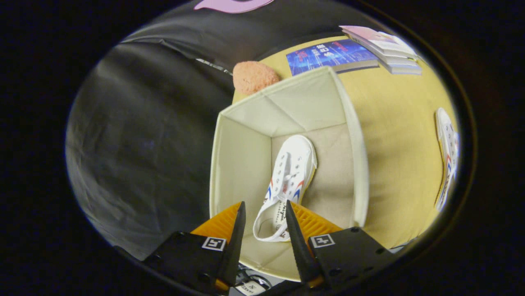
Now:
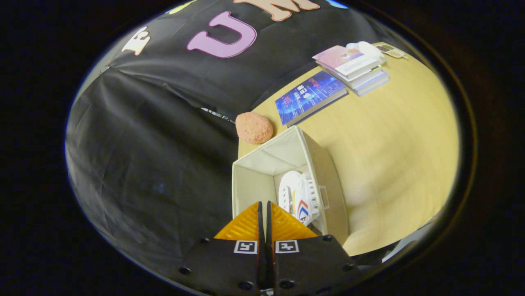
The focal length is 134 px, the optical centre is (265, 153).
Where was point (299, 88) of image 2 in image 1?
[319, 46]
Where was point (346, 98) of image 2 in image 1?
[376, 70]
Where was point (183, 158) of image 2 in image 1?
[167, 112]
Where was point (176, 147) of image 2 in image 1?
[161, 101]
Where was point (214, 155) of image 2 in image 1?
[204, 110]
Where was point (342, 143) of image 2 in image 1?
[367, 115]
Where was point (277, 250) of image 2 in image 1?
on the gripper
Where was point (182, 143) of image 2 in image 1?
[168, 96]
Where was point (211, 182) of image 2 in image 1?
[196, 141]
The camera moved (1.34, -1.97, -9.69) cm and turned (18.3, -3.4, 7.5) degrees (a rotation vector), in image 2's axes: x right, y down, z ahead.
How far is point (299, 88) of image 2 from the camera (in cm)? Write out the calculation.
In image 1: (319, 46)
Lens distortion: too large to triangulate
Depth ≈ 48.2 cm
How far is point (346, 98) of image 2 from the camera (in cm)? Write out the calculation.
In image 1: (376, 70)
Lens distortion: too large to triangulate
Depth ≈ 34.7 cm
